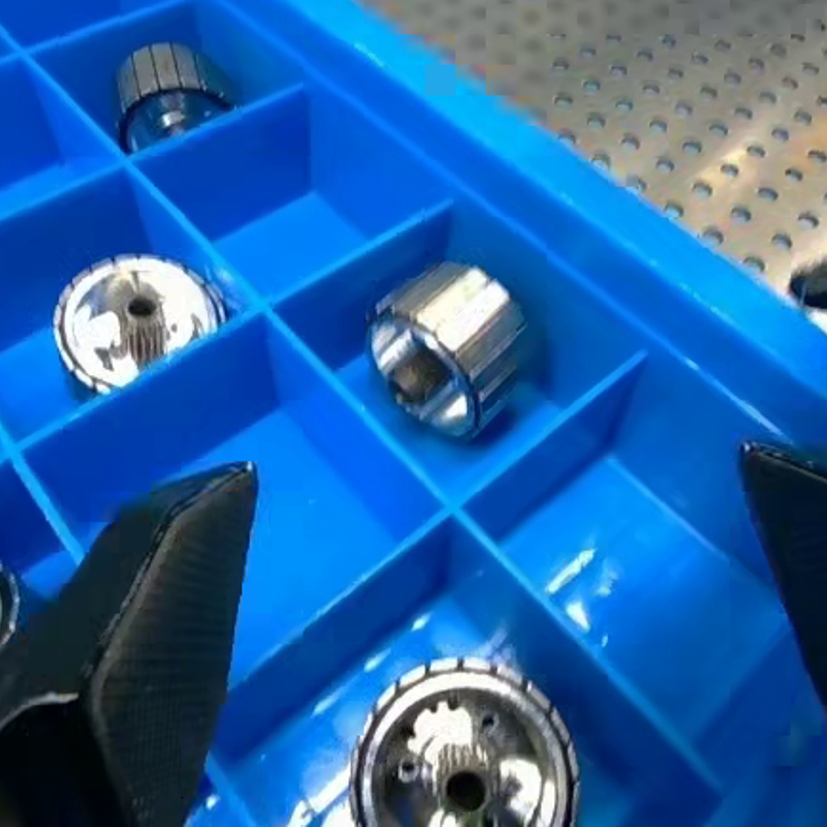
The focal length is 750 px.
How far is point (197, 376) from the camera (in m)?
0.16
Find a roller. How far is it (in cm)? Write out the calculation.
Position in the image: (456, 763)
Edge pixels: (359, 743), (572, 743)
Size in the image = 572 - 359 = 213 px
Actual size ≈ 3.7 cm
Depth = focal length × actual size / size in the image = 750 × 3.7 / 213 = 13.0 cm
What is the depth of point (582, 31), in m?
0.30
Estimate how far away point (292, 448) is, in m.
0.18
